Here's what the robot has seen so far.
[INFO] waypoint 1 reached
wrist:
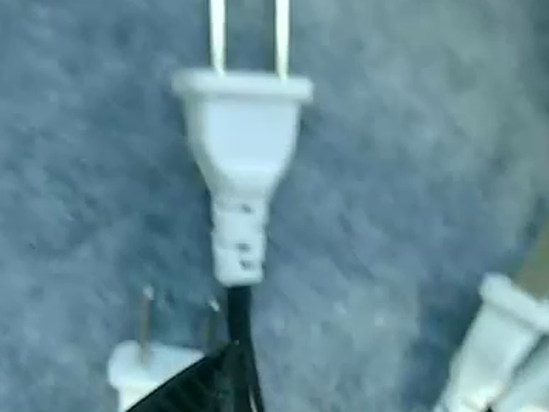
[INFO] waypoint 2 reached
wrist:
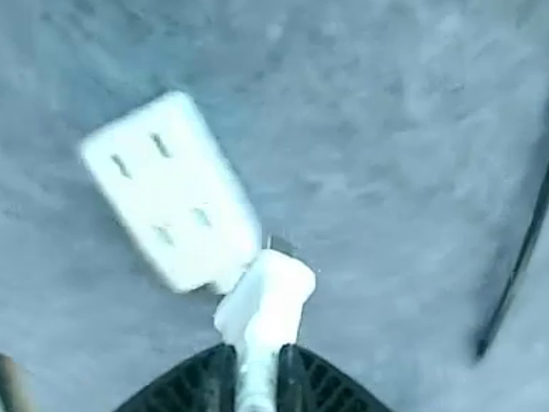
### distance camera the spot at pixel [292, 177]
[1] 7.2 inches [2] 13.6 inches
1

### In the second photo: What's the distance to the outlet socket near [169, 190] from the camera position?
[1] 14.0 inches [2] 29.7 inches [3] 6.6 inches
3

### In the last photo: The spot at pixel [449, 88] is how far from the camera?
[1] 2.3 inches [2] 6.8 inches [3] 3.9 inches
2

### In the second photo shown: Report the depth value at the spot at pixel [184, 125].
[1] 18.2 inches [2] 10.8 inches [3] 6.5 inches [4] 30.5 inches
3

